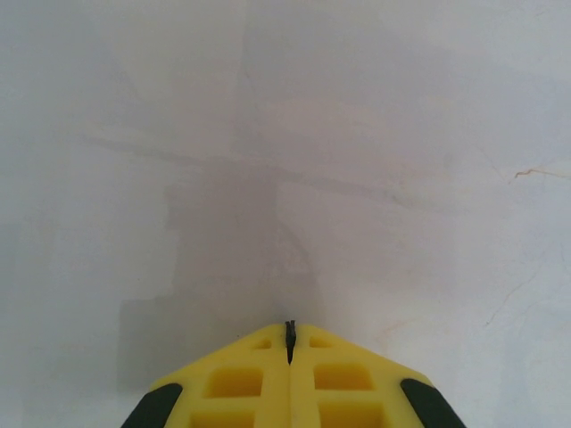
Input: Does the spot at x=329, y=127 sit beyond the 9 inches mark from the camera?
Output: No
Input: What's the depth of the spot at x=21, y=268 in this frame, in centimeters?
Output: Roughly 9 centimeters.
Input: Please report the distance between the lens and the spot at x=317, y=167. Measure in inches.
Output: It's roughly 4 inches from the lens.
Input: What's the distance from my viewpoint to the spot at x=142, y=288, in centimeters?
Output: Roughly 9 centimeters from the viewpoint.
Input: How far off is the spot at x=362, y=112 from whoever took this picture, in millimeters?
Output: Depth: 102 millimeters.
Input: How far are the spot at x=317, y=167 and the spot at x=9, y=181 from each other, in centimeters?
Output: About 8 centimeters apart.
